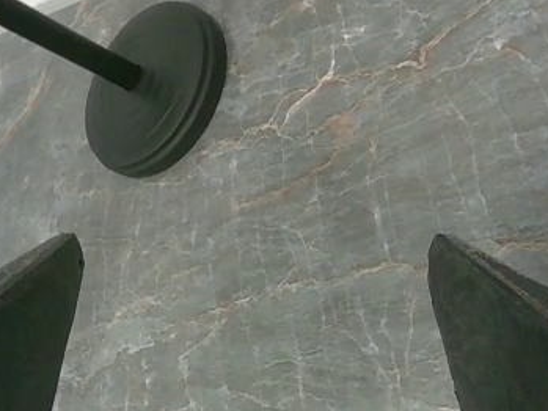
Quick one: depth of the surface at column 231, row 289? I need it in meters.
0.304
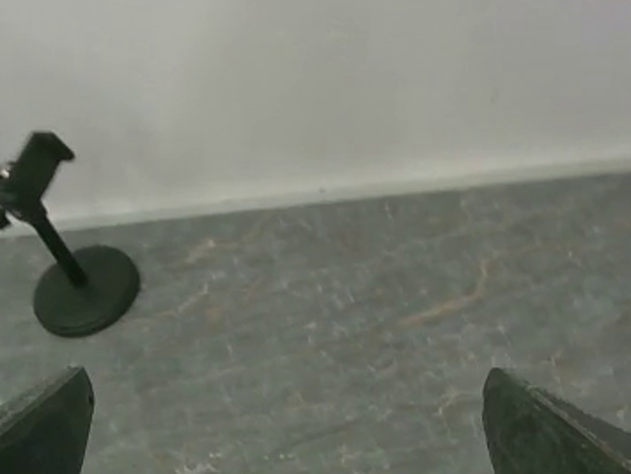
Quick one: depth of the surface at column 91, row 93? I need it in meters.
0.702
